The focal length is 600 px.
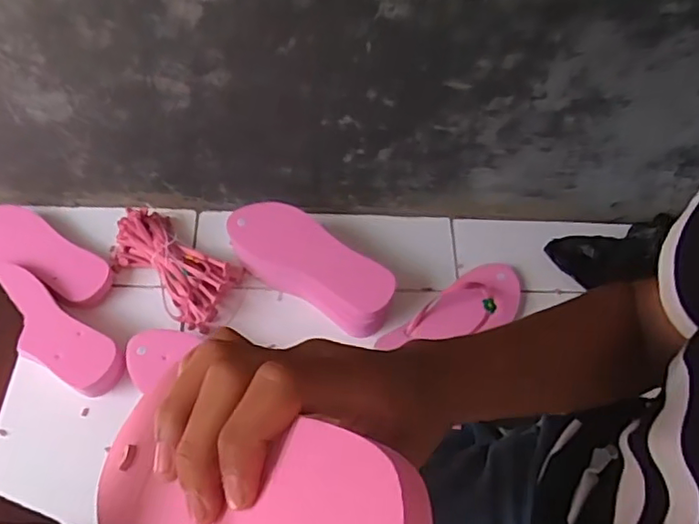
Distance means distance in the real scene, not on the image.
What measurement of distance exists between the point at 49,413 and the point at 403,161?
57.2cm

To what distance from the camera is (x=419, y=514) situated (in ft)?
0.51

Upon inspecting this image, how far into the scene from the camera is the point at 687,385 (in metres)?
0.32

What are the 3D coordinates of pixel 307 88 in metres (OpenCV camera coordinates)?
(-0.051, -0.209, 0.713)

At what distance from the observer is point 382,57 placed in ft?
2.21

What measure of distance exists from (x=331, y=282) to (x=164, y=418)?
56.7 cm

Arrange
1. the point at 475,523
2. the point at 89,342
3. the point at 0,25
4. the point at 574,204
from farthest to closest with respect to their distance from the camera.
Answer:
the point at 574,204 > the point at 89,342 > the point at 0,25 > the point at 475,523

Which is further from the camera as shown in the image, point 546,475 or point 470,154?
point 470,154

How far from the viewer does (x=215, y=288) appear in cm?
80.0

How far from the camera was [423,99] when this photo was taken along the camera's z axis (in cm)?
72.8

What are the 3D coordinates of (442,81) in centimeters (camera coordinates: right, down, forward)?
(10.8, -21.0, 70.3)

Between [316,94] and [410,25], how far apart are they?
143mm

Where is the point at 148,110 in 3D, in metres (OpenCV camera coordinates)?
(-0.256, -0.193, 0.745)

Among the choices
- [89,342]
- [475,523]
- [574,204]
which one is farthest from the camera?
[574,204]

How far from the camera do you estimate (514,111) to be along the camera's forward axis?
740 millimetres

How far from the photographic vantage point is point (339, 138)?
78.7 cm

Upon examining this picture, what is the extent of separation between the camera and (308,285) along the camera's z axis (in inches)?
31.23

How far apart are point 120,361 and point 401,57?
20.19 inches

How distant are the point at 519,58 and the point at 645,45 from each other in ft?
0.42

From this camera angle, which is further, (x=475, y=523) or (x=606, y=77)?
(x=606, y=77)

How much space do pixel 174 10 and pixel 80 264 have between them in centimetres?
39.7

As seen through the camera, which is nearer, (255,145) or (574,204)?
(255,145)

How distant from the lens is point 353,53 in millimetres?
670
